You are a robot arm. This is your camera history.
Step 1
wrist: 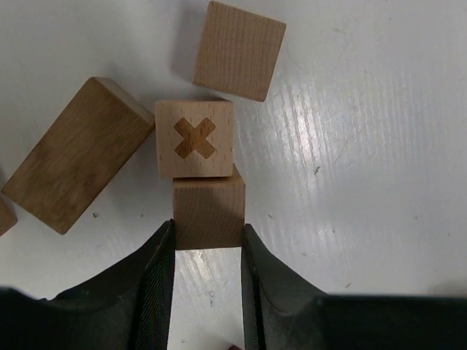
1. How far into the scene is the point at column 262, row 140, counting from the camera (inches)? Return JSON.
{"result_in": 7}
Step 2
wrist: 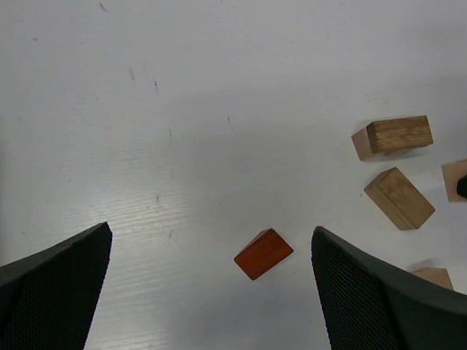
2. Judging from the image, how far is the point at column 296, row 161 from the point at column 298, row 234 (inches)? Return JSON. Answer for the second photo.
{"result_in": 3}
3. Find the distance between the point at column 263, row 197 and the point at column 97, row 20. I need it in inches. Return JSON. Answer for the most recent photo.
{"result_in": 10}
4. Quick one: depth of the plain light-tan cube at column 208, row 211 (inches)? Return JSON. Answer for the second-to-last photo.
{"result_in": 5}
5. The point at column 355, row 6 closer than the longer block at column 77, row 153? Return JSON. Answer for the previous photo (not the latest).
{"result": false}
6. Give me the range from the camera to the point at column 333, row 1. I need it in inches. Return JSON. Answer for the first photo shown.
{"result_in": 6}
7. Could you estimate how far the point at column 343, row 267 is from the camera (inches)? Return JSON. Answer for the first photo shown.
{"result_in": 8}
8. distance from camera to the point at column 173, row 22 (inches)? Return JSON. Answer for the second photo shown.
{"result_in": 15}
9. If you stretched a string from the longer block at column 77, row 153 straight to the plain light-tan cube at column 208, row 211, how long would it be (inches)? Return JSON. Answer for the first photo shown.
{"result_in": 2}
